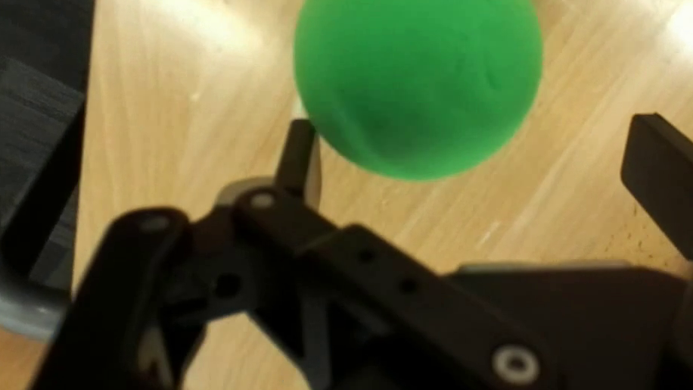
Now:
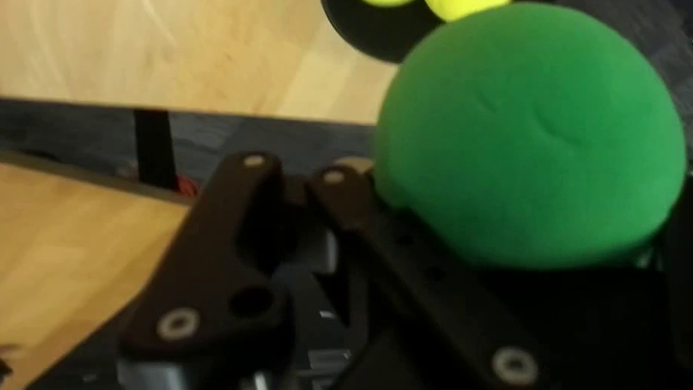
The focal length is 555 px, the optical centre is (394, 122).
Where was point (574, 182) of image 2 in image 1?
moved
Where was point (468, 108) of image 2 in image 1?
moved
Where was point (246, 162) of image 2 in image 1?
on the gripper
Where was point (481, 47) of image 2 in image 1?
moved
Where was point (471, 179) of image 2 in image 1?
moved
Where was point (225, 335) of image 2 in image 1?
on the gripper
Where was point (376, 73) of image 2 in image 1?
out of view
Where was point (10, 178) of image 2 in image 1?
out of view
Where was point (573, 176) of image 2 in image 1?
moved
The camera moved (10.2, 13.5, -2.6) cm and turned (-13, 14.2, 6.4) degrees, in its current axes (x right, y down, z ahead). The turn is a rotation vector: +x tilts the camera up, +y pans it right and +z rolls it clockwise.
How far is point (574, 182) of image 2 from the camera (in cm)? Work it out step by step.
Same point in image 1: it moved, so can't triangulate
Depth by eye ≈ 10.1 cm
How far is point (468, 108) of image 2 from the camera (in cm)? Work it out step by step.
Same point in image 1: it moved, so can't triangulate
Depth by eye ≈ 10.9 cm
